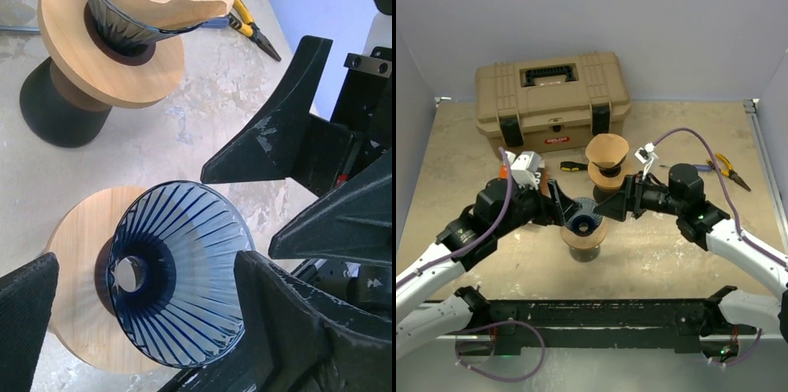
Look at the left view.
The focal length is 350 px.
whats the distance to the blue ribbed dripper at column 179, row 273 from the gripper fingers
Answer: 3 in
